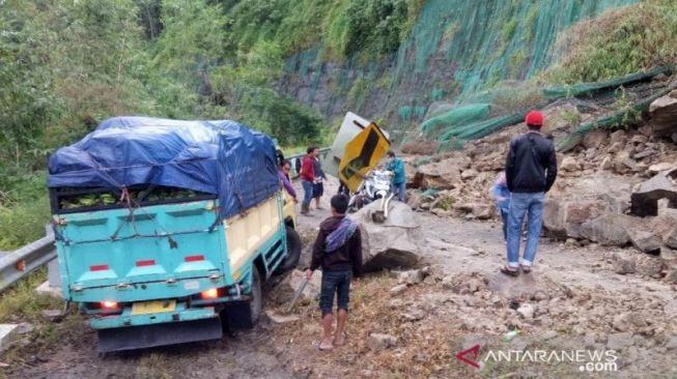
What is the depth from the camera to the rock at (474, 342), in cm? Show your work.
Opposite edges: (462, 342), (486, 339)
Actual size across the line of sight ~ 21.1 cm
Apparent size = sqrt((486 - 462)**2 + (342 - 339)**2) = 24 px
Focal length ~ 620 px
Depth = focal length * actual size / apparent size = 620 * 21.1 / 24 = 545.1 cm
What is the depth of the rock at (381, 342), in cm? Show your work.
Opposite edges: (368, 340), (397, 342)
Actual size across the line of sight ~ 26.6 cm
Apparent size = sqrt((397 - 368)**2 + (342 - 340)**2) = 29 px
Depth = focal length * actual size / apparent size = 620 * 26.6 / 29 = 568.7 cm
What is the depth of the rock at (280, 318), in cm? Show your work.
Opposite edges: (265, 314), (299, 319)
Actual size across the line of sight ~ 37.8 cm
Apparent size = sqrt((299 - 265)**2 + (319 - 314)**2) = 34 px
Depth = focal length * actual size / apparent size = 620 * 37.8 / 34 = 689.3 cm
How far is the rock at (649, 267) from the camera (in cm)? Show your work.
Opposite edges: (635, 266), (664, 266)
Actual size across the line of sight ~ 35.8 cm
Apparent size = 664 - 635 = 29 px
Depth = focal length * actual size / apparent size = 620 * 35.8 / 29 = 765.4 cm
